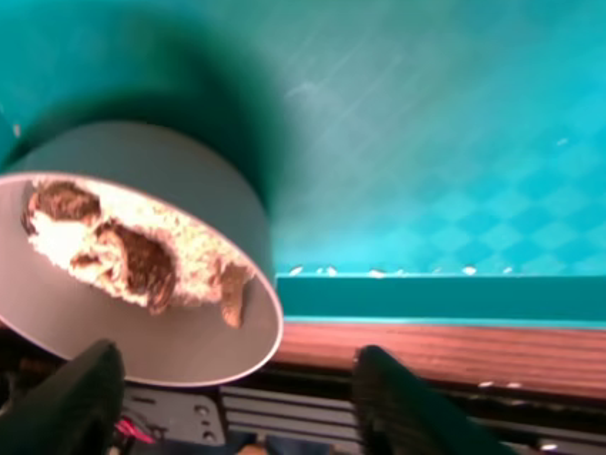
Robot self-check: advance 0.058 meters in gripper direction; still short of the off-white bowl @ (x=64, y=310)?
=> yes
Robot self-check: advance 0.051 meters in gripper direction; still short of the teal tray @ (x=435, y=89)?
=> yes
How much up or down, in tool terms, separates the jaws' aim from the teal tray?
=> up 0.042 meters
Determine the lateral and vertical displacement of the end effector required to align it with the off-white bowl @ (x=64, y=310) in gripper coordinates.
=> left 0.069 meters, down 0.049 meters
